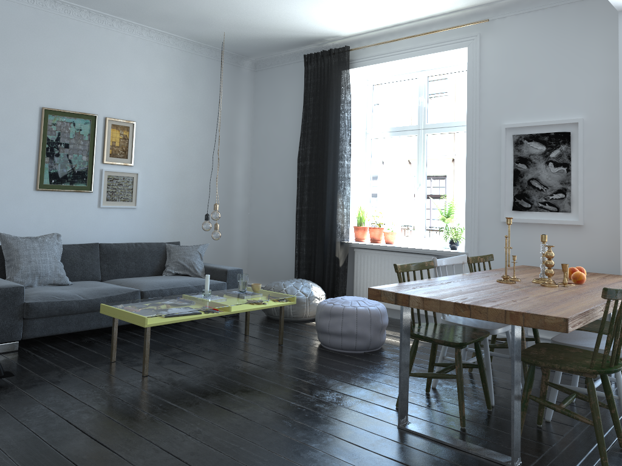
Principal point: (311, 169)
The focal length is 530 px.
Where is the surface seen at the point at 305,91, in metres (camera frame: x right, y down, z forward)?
(-0.06, -0.94, 6.47)

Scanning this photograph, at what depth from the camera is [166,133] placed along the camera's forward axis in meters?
6.27

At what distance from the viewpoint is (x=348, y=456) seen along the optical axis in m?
2.47

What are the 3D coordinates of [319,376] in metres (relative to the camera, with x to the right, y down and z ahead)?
(0.06, 1.40, 3.62)

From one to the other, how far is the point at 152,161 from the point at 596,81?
14.9ft

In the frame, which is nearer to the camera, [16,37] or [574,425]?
[574,425]

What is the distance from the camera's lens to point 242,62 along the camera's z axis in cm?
713

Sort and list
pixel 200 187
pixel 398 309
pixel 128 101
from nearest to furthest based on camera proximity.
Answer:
1. pixel 398 309
2. pixel 128 101
3. pixel 200 187

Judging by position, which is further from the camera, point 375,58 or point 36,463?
point 375,58

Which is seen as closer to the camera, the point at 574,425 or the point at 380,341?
the point at 574,425

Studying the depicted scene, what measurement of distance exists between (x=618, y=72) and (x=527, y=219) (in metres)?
1.40

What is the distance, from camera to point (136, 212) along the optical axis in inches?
235

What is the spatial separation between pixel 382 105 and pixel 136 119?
9.39 feet

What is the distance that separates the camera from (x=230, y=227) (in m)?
6.95

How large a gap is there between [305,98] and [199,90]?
1.34 meters

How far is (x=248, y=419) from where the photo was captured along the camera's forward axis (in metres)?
2.85

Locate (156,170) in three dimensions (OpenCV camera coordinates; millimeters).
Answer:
(-1780, 10, 6158)

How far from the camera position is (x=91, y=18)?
18.4ft

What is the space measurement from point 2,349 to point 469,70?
459 centimetres

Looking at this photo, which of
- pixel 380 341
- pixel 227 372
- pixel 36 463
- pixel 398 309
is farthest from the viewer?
pixel 398 309

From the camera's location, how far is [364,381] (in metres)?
3.55

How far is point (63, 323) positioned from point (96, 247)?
3.72 ft

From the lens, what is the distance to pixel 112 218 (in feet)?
18.8
